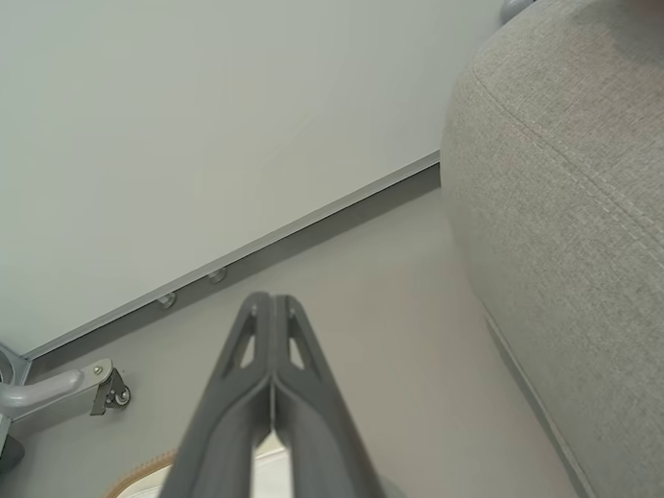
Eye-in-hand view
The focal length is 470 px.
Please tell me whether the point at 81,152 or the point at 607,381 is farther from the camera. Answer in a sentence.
That would be the point at 81,152.
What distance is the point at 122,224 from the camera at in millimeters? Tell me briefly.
Approximately 684 mm.
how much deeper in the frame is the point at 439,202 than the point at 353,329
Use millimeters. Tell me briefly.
About 104 mm further away.
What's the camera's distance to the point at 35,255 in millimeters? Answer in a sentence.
The camera is 681 mm from the point at 35,255.
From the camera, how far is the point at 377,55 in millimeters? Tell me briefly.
Somewhere near 624 mm.
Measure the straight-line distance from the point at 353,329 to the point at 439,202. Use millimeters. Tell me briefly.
Estimated: 250 mm.
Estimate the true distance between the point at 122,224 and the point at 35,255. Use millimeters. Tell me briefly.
156 mm
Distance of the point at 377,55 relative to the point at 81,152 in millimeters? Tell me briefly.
414 mm or so.
